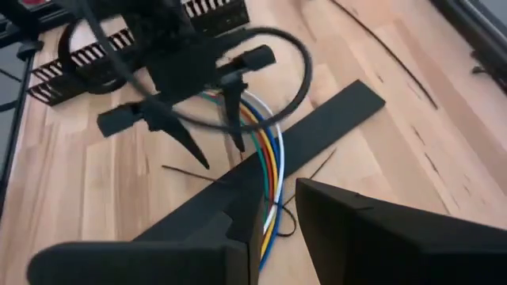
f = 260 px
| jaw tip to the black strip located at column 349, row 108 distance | 26.5 cm |
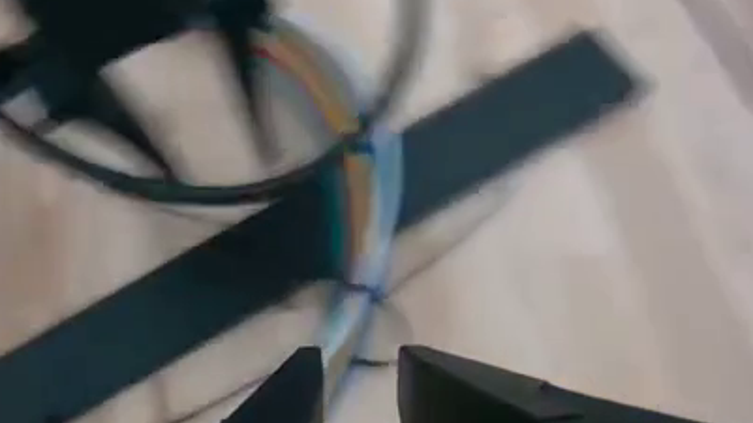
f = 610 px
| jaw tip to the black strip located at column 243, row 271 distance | 22.1 cm |
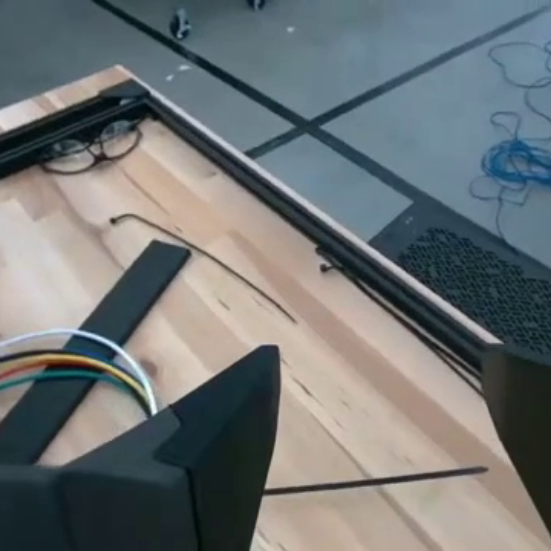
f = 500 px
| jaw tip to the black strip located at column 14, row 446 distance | 44.2 cm |
